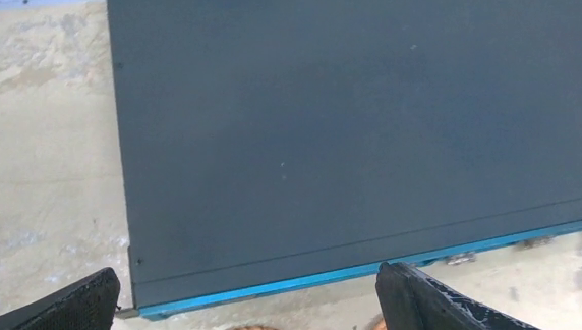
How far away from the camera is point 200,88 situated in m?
0.336

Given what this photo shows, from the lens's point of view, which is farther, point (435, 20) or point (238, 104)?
point (435, 20)

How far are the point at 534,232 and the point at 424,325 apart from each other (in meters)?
0.251

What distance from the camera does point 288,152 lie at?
1.052 ft

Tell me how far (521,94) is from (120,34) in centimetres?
32.3

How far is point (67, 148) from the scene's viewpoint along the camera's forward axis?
1.152 ft

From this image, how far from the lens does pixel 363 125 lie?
334mm

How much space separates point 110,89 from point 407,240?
27.5 centimetres

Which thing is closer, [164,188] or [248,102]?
[164,188]

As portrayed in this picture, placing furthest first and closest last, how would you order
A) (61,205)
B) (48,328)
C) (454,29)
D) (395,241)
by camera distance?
1. (454,29)
2. (61,205)
3. (395,241)
4. (48,328)

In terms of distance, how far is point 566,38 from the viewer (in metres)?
0.387

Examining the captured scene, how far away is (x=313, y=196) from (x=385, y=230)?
55 millimetres

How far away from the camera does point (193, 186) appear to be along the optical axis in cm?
30.3

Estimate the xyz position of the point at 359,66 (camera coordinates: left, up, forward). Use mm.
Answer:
(-54, 77, 356)

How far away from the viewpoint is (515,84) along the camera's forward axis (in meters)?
0.362

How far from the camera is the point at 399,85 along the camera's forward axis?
352 millimetres

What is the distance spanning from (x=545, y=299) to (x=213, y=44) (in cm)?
32.8

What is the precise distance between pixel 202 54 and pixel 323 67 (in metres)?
0.095

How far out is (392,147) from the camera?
32.9cm

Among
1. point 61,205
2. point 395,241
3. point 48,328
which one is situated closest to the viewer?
point 48,328

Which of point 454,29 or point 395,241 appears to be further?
point 454,29

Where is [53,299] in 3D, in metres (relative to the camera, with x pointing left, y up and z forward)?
(0.060, -0.034, 0.105)

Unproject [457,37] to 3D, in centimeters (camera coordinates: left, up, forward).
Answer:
(-13.8, 10.6, 37.6)
